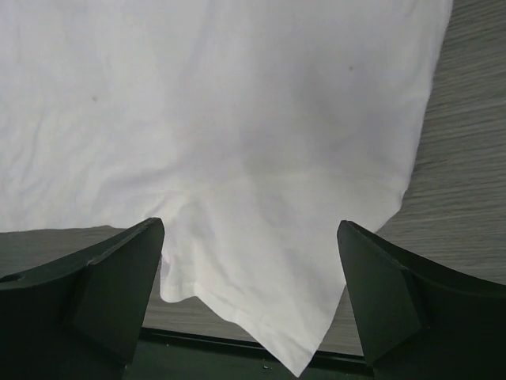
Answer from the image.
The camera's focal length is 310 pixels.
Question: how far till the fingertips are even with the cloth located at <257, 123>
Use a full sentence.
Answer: The remaining forward travel before the fingers are even with the cloth located at <257, 123> is 4.0in.

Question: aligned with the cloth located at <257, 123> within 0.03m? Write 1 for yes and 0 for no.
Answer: 1

